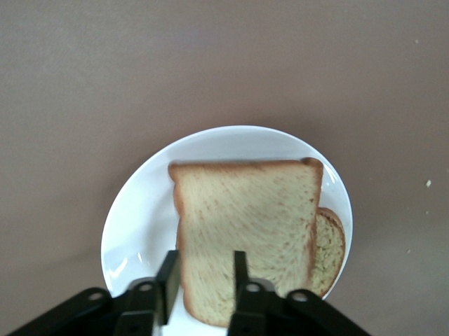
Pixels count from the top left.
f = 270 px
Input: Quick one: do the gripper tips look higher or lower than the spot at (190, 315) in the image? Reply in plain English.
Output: In the image, the gripper tips appear higher than the spot at (190, 315).
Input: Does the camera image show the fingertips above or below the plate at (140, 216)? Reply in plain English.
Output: The fingertips appear below the plate at (140, 216) in the camera image.
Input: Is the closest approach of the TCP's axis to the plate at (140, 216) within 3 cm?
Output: nope
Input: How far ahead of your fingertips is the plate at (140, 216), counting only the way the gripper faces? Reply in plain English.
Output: The axial distance from the jaws to the plate at (140, 216) is 5.9 cm.
